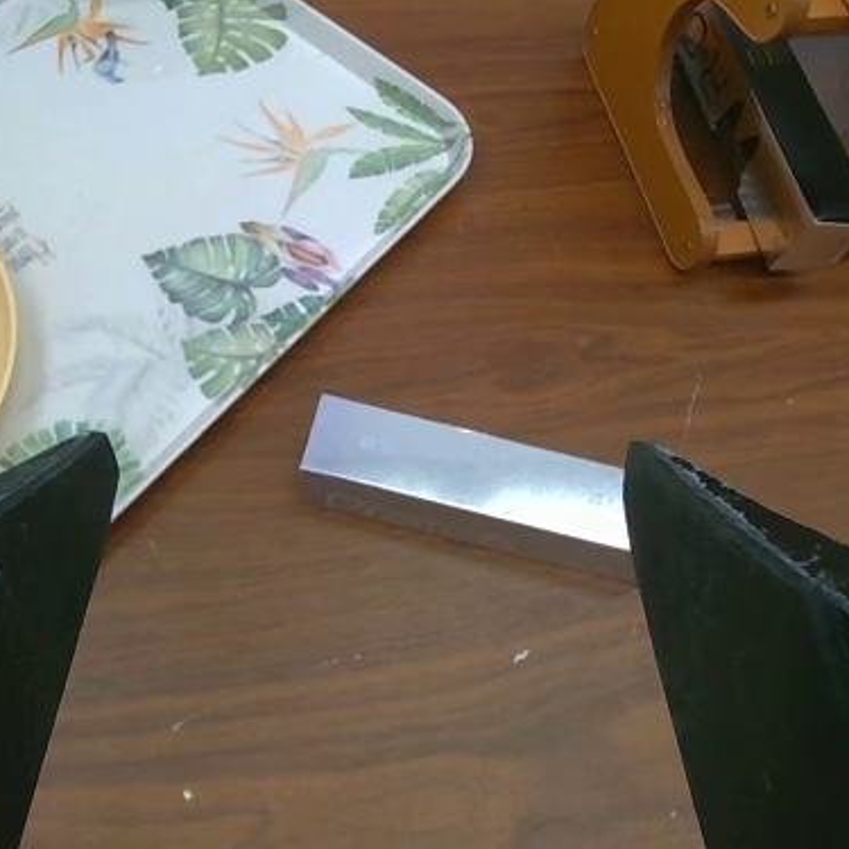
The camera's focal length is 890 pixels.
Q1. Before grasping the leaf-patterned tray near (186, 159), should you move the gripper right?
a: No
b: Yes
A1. a

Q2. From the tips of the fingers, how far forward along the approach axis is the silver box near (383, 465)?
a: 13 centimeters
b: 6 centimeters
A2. a

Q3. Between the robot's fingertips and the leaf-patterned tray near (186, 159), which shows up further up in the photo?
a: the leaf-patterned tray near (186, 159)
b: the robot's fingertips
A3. a

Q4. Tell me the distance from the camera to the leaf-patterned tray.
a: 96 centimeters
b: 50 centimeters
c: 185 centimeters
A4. b

